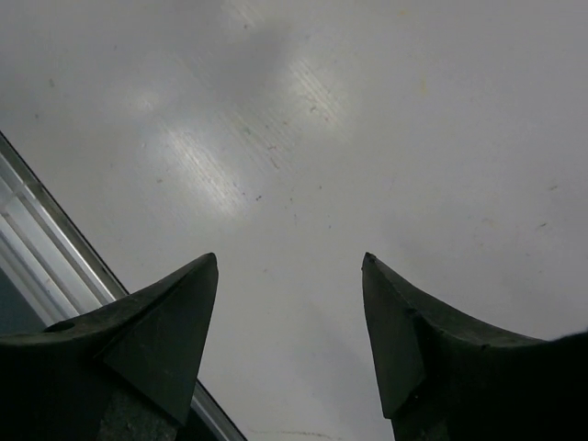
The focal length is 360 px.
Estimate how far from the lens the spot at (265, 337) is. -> 37.8 centimeters.
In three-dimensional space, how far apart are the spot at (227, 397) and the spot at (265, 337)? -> 8.2 centimeters.
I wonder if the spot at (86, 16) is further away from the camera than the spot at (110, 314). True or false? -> True.
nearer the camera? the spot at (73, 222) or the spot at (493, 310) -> The spot at (493, 310).
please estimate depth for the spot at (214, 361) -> 38.8 centimeters.
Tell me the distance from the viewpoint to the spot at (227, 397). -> 38.8 centimeters.
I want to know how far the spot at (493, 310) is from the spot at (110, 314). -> 35.3 centimeters.
